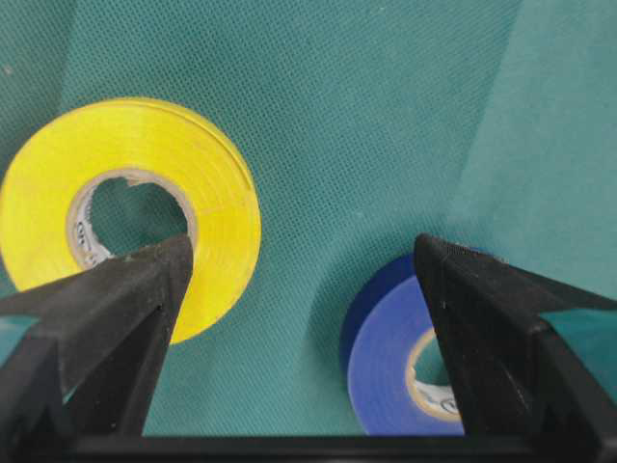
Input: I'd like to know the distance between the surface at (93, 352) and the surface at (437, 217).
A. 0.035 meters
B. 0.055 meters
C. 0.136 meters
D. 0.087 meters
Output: C
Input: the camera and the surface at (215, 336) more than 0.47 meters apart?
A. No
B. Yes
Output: A
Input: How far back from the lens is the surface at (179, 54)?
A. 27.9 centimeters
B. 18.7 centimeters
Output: B
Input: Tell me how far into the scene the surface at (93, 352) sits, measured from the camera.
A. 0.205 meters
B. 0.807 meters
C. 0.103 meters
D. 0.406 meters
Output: C
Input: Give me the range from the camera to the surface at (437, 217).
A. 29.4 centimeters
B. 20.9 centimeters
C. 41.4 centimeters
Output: B
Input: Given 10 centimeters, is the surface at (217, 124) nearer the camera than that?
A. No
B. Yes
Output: A
